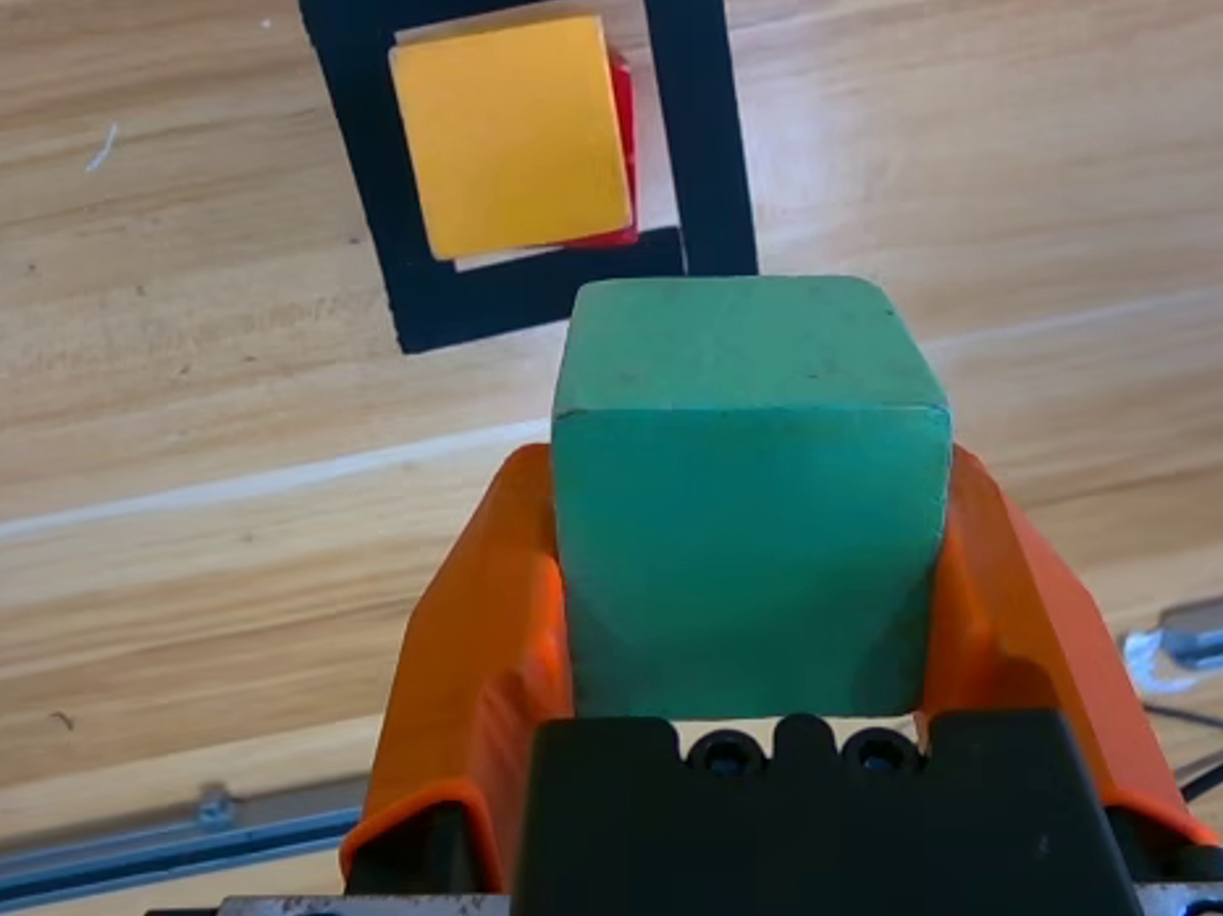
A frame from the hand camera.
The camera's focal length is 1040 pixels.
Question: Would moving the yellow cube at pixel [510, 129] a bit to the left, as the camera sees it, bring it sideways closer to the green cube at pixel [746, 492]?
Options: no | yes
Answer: no

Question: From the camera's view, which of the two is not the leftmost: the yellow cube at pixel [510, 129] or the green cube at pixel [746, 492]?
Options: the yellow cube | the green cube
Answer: the green cube

